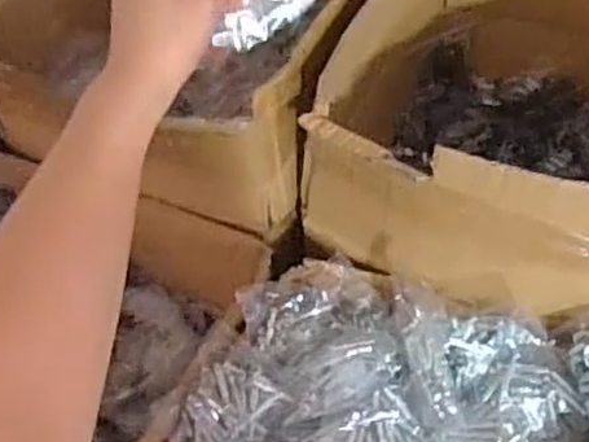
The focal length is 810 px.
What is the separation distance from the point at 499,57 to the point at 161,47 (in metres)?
0.45

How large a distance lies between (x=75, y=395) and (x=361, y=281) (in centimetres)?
26.3

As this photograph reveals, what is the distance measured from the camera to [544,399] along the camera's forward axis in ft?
1.71

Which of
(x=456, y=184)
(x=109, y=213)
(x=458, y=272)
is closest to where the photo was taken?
(x=109, y=213)

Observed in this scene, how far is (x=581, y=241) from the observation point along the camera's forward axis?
19.30 inches

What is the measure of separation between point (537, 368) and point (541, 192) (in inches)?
4.92

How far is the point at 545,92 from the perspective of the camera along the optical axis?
0.78 metres

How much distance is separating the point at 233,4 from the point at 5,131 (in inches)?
8.64

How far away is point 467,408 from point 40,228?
29.3cm

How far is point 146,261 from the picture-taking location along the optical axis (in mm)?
655

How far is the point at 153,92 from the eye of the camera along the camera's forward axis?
495mm

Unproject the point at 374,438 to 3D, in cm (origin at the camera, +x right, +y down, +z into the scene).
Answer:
(5.0, 13.4, 50.3)

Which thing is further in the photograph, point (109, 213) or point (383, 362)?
point (383, 362)

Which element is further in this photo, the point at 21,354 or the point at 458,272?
the point at 458,272

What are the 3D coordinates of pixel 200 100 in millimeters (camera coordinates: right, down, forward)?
(-89, -115, 774)

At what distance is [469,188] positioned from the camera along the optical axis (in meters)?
0.50

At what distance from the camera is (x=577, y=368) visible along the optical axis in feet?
1.68

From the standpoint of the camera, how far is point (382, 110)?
0.74 meters

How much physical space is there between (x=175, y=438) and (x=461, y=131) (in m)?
0.41

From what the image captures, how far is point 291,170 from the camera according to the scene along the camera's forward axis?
597mm

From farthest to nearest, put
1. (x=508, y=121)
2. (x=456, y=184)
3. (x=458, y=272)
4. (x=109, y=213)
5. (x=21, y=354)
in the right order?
(x=508, y=121), (x=458, y=272), (x=456, y=184), (x=109, y=213), (x=21, y=354)

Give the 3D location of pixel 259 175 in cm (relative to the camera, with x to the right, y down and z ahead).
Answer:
(-2.4, -3.2, 57.0)
